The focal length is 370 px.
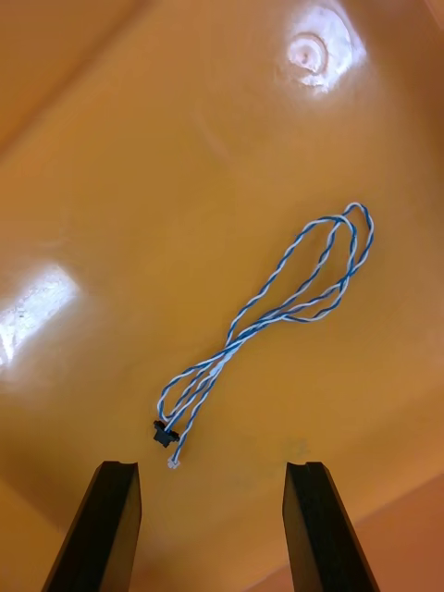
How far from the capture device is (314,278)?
0.171 meters

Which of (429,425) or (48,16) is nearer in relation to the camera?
(48,16)

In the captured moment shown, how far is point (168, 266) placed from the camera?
0.171 meters

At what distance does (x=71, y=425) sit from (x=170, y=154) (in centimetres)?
14.8

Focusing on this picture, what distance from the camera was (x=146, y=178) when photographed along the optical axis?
6.31 inches

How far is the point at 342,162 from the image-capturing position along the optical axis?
0.516ft

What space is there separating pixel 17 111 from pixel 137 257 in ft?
0.256

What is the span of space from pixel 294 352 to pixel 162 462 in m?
0.095

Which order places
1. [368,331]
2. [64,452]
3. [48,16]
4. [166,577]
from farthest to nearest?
[166,577], [64,452], [368,331], [48,16]

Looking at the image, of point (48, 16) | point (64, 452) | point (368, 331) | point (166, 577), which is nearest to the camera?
point (48, 16)

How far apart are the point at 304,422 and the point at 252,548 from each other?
92mm

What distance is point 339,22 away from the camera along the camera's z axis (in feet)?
0.470

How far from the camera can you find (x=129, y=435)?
196mm

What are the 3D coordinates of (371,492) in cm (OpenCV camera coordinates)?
(8.9, 11.1, 20.4)

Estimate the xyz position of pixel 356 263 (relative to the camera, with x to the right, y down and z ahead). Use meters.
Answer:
(0.066, -0.015, 0.169)

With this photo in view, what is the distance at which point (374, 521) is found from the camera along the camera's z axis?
20.7cm

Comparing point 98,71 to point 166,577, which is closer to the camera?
point 98,71

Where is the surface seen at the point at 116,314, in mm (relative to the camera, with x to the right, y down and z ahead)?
(-48, 9, 178)

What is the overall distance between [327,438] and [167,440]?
8.5cm

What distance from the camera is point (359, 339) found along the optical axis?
0.179 metres

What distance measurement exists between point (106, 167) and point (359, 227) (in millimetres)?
116

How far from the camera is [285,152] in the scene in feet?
0.514

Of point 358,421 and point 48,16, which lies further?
point 358,421
